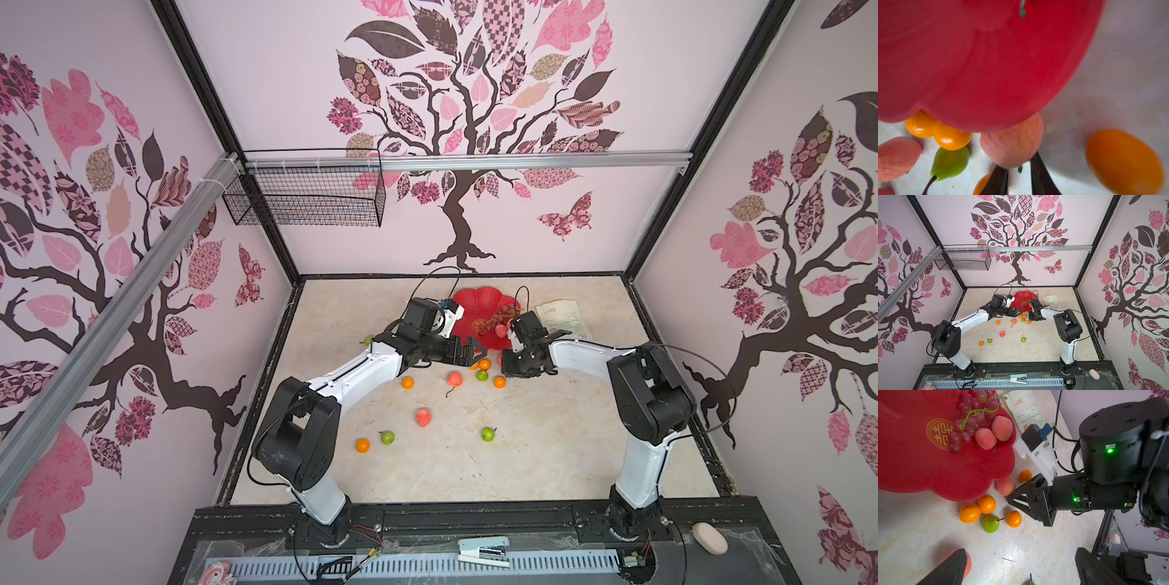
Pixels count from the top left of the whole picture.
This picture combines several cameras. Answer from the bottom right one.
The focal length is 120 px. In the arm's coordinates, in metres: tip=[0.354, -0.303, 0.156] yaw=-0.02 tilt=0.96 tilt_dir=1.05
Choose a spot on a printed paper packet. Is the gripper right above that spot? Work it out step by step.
Printed paper packet: pixel (1024, 410)
Where the gripper would land: (973, 544)
Gap right in the picture ≈ 0.099 m
Gap up in the picture ≈ 0.341 m
Picture right, in the arm's axes = (cos(yaw), sin(yaw)) = (cos(-0.02), sin(-0.02)) = (1.000, -0.020)
Picture up, in the arm's axes = (-sin(yaw), cos(yaw)) = (0.020, 1.000)
Move = gap right × picture right + gap up × picture up = 0.099 × (1.000, -0.020) + 0.341 × (0.020, 1.000) = (0.106, 0.339) m
Goal = tip + move = (0.354, -0.303) + (0.106, 0.339) = (0.460, 0.036) m
Length of the move = √(0.106² + 0.339²) = 0.355 m
Lined up (within 0.02 m)? 0.355 ≥ 0.02, so no
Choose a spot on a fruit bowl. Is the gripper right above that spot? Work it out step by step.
Fruit bowl: pixel (906, 471)
Where the gripper would land: (973, 544)
Gap right in the picture ≈ -0.106 m
Gap up in the picture ≈ 0.091 m
Picture right, in the arm's axes = (cos(yaw), sin(yaw)) = (cos(-0.02), sin(-0.02)) = (1.000, -0.020)
Picture up, in the arm's axes = (-sin(yaw), cos(yaw)) = (0.020, 1.000)
Move = gap right × picture right + gap up × picture up = -0.106 × (1.000, -0.020) + 0.091 × (0.020, 1.000) = (-0.104, 0.093) m
Goal = tip + move = (0.354, -0.303) + (-0.104, 0.093) = (0.250, -0.210) m
Length of the move = √((-0.104)² + 0.093²) = 0.140 m
Lined up (within 0.02 m)? 0.140 ≥ 0.02, so no
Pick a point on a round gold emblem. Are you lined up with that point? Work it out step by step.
Round gold emblem: pixel (941, 434)
Where the gripper would land: (973, 544)
Gap right in the picture ≈ -0.082 m
Gap up in the picture ≈ 0.175 m
Picture right, in the arm's axes = (cos(yaw), sin(yaw)) = (cos(-0.02), sin(-0.02)) = (1.000, -0.020)
Picture up, in the arm's axes = (-sin(yaw), cos(yaw)) = (0.020, 1.000)
Move = gap right × picture right + gap up × picture up = -0.082 × (1.000, -0.020) + 0.175 × (0.020, 1.000) = (-0.079, 0.177) m
Goal = tip + move = (0.354, -0.303) + (-0.079, 0.177) = (0.275, -0.126) m
Length of the move = √((-0.079)² + 0.177²) = 0.194 m
Lined up (within 0.02 m)? 0.194 ≥ 0.02, so no
